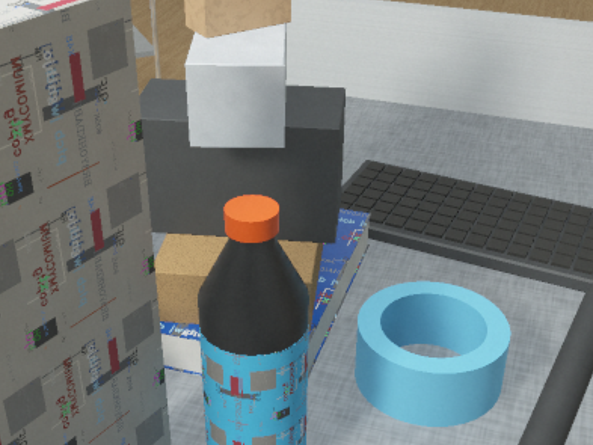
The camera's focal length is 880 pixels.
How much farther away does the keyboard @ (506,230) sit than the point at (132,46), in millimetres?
397
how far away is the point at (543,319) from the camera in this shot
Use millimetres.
711
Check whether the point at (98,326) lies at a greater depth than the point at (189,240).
no
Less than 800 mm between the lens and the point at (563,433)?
yes
